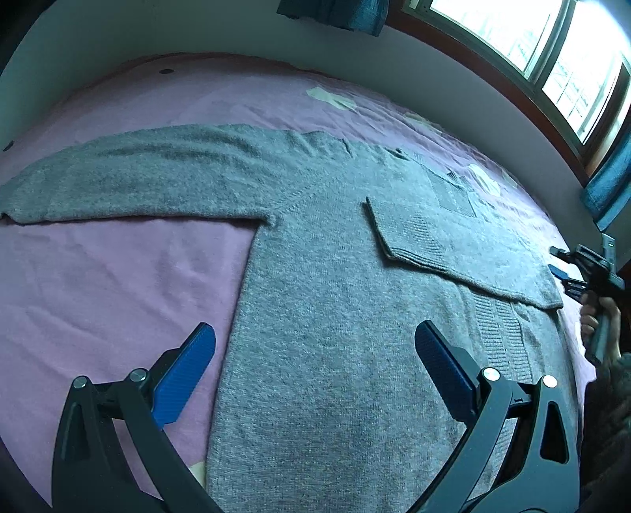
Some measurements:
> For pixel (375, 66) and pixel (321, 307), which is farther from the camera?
pixel (375, 66)
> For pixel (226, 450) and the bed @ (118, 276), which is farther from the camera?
bed @ (118, 276)
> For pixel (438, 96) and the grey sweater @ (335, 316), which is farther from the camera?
pixel (438, 96)
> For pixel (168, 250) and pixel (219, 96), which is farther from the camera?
pixel (219, 96)
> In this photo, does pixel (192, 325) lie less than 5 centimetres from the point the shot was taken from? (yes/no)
no
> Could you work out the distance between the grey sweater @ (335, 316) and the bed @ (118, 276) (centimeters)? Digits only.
14.0
